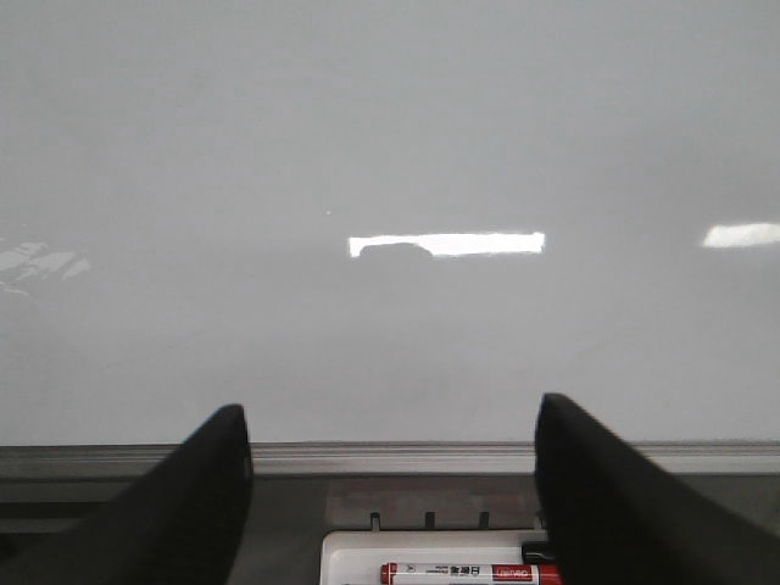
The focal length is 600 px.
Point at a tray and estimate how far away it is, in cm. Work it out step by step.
Pixel: (366, 556)
Endpoints: (322, 558), (520, 556)
Span in pixels = √((520 - 322)² + (558 - 556)²) = 198 px
True span ≈ 14.5 cm
Distance from the camera = focal length × true span / span in pixels = 600 × 14.5 / 198 = 43.9 cm
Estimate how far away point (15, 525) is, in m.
0.435
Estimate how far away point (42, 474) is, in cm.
33.4
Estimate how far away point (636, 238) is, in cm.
32.6
